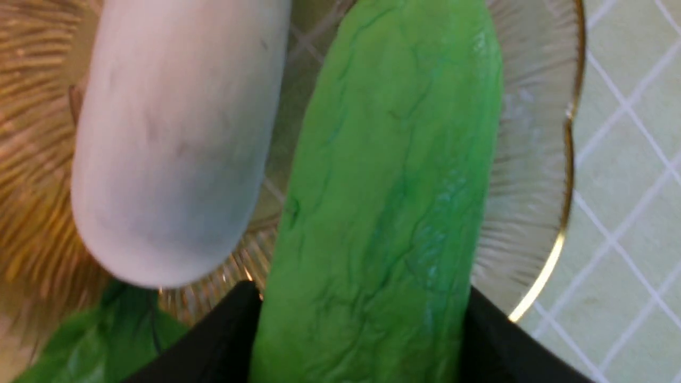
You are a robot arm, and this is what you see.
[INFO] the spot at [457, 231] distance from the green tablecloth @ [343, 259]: No green tablecloth in view
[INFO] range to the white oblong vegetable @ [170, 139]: 117 millimetres
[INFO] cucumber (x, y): [388, 202]
